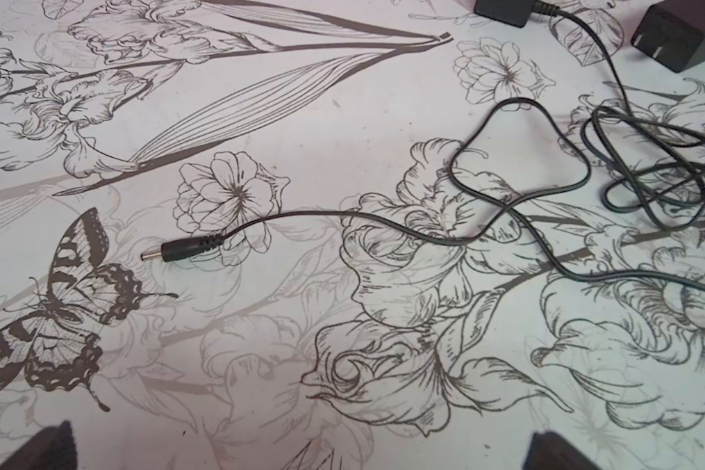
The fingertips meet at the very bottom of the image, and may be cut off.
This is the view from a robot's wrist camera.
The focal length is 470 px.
In the wrist view, the vertical jog that puts the tool tip in line with the plug seen at (695, 24) is 1.9 in up.
With respect to the gripper tips, the lateral displacement of the plug seen at (695, 24) is 8.9 in right.
Moving straight along its axis, the tool tip reaches the level of the plug seen at (695, 24) after 8.1 in.
